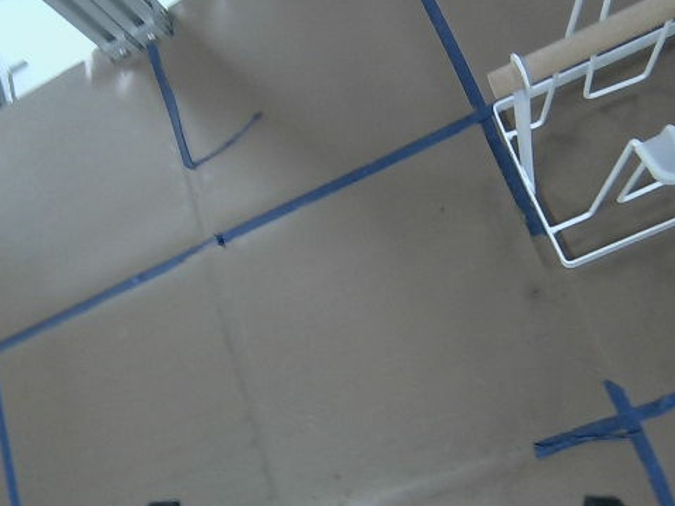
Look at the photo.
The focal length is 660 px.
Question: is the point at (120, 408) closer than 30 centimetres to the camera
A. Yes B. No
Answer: B

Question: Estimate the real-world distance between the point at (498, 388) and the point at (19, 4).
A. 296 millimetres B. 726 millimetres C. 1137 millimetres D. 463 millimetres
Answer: B

